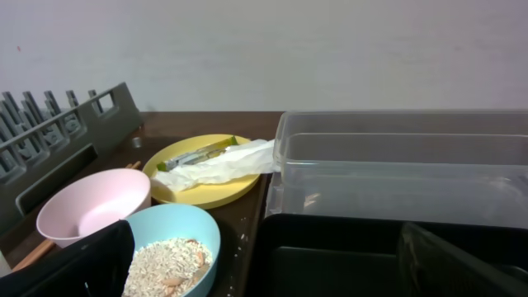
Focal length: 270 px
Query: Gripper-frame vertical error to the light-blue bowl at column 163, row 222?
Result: Down by 4.9 inches.
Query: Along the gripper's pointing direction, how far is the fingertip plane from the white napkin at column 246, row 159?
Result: Around 10.8 inches.
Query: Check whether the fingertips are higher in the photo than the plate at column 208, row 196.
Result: No.
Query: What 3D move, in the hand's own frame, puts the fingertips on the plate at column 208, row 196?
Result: Left by 3.0 inches; down by 5.7 inches; forward by 9.3 inches.
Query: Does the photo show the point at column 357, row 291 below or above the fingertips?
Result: Below.
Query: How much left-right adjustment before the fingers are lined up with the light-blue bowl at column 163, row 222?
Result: Left by 4.2 inches.
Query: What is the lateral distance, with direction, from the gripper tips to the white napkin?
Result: Left by 0.9 inches.
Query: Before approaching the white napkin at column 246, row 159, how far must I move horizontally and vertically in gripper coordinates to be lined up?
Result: Left by 0.9 inches; down by 4.2 inches.
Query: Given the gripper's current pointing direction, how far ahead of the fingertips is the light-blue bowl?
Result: Around 6.2 inches.
